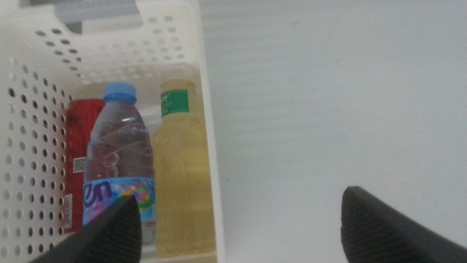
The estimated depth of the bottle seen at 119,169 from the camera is 292 millimeters.
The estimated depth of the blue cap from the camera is 329 millimeters.
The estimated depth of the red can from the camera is 370 millimeters.
